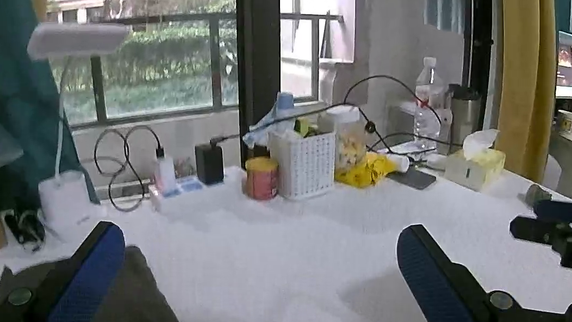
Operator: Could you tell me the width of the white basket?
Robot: 9.1cm
